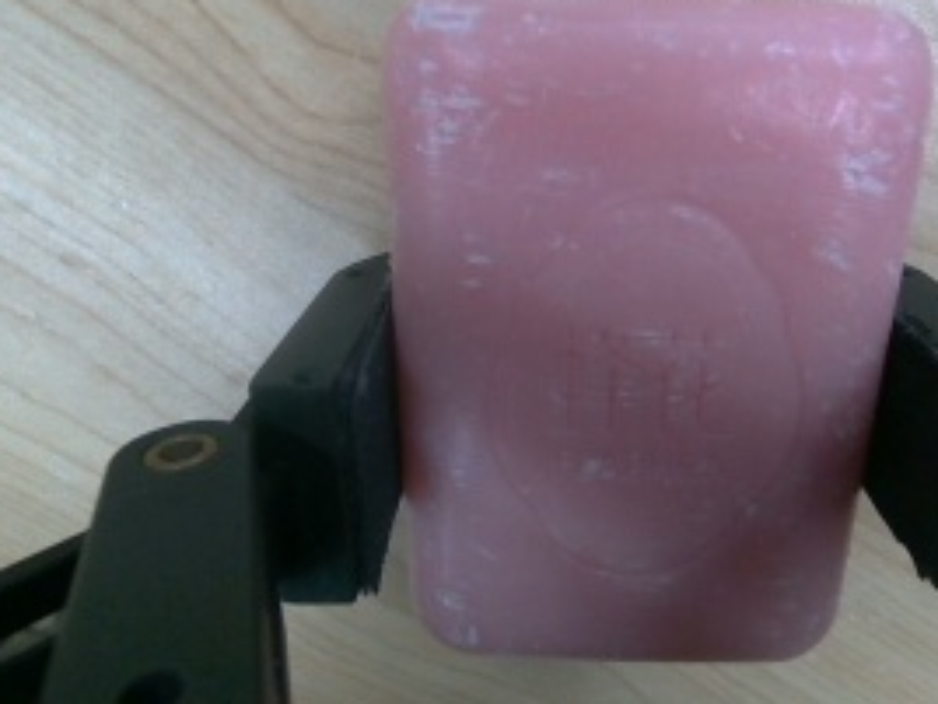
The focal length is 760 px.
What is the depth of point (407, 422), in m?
0.08
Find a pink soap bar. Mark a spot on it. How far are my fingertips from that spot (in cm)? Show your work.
Where the fingertips would meet: pixel (639, 341), depth ≈ 11.2 cm
Pink soap bar: pixel (656, 145), depth ≈ 6.6 cm
Ahead = object depth - fingertip depth = 6.6 - 11.2 = -4.6 cm
Right of the fingertips ≈ -0.2 cm
Down from the fingertips ≈ -2.0 cm
Total distance = √(ahead² + right² + down²) = √((-4.6)² + (-0.2)² + (-2.0)²) = 5.0 cm
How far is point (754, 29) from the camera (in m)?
0.07
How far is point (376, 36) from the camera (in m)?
0.09
